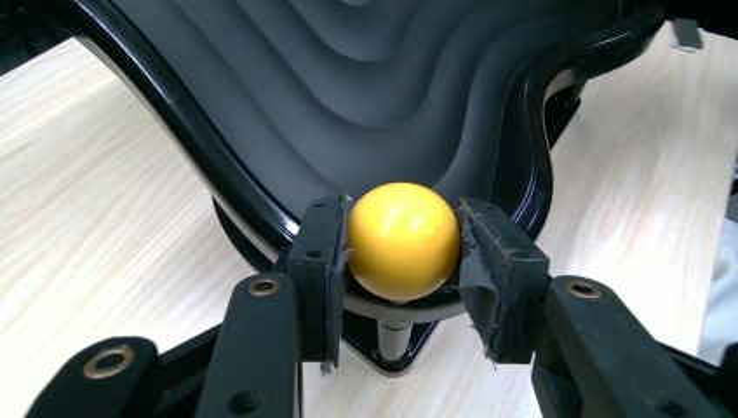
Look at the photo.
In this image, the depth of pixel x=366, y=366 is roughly 211 millimetres.
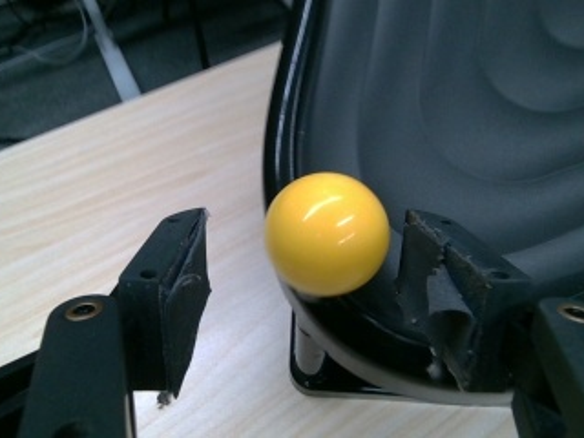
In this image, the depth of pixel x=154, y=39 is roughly 1498 millimetres.
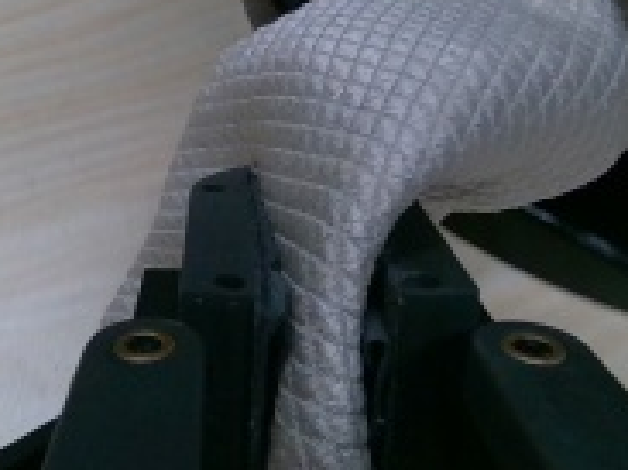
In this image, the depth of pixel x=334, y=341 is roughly 85 millimetres.
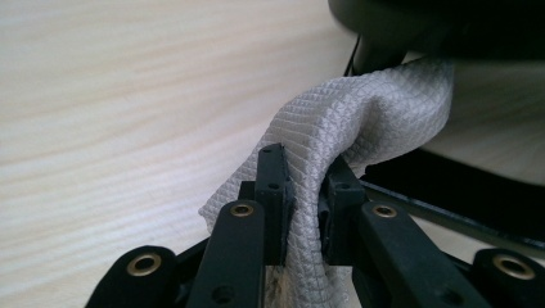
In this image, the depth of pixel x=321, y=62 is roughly 217 millimetres.
